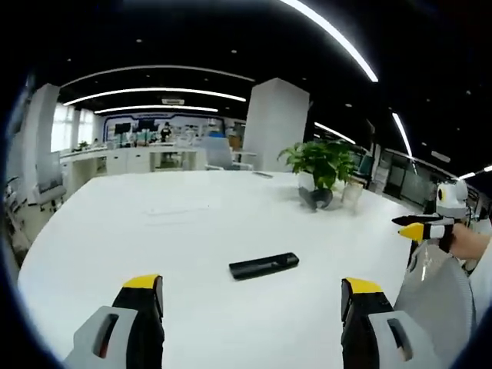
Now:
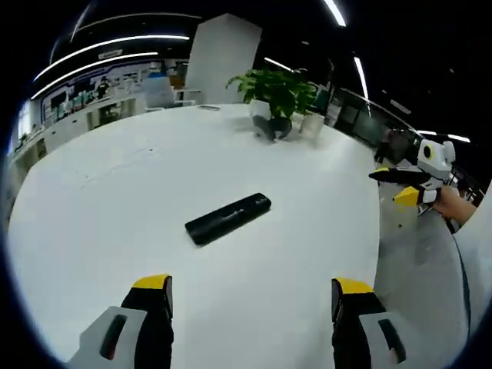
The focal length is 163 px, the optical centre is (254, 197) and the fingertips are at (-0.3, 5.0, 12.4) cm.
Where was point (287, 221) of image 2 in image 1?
[312, 276]
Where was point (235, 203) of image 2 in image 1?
[270, 257]
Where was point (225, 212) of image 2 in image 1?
[261, 261]
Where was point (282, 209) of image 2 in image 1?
[309, 266]
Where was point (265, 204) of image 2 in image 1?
[294, 261]
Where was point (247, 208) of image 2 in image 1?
[279, 262]
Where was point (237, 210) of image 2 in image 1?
[271, 262]
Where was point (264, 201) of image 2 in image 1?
[294, 259]
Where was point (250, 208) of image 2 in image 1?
[282, 262]
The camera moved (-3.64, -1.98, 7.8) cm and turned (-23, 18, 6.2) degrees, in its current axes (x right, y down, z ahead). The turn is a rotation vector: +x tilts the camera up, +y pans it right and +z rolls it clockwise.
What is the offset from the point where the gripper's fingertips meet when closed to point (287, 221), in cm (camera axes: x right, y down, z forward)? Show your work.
In image 1: (312, 276)
Lens distortion: too large to triangulate
Estimated depth ≈ 28.2 cm
Right of the camera ≈ 5.8 cm
Down from the camera ≈ 4.3 cm
From the fingertips = (right, down, depth) - fingertips = (5.8, 4.3, 28.2) - (-0.3, 5.0, 12.4) = (6.1, -0.7, 15.8) cm
Is that point where the fingertips would close? no
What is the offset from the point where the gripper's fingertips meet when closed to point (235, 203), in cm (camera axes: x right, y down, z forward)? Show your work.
In image 1: (270, 257)
Lens distortion: too large to triangulate
Estimated depth ≈ 27.3 cm
Right of the camera = (x - centre x) × depth / focal length = (235 - 254) × 27.3 / 163 = -3.2 cm
Down from the camera = (y - centre y) × depth / focal length = (203 - 197) × 27.3 / 163 = 1.0 cm
From the fingertips = (right, down, depth) - fingertips = (-3.2, 1.0, 27.3) - (-0.3, 5.0, 12.4) = (-2.9, -4.0, 14.9) cm
Is that point where the fingertips would close? no
